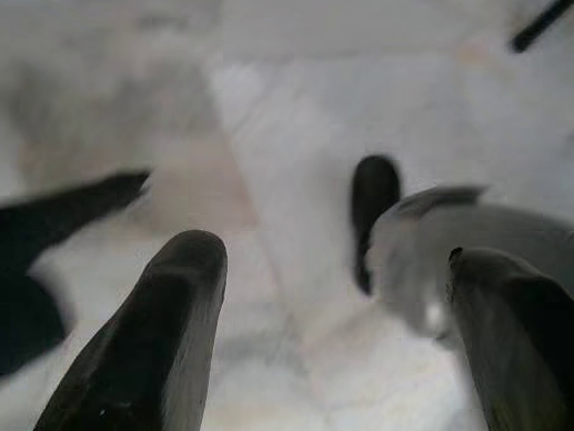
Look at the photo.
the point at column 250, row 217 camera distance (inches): 25
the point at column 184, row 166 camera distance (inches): 25
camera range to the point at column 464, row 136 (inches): 24
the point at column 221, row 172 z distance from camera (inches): 25
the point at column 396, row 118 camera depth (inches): 24
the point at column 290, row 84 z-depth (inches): 24
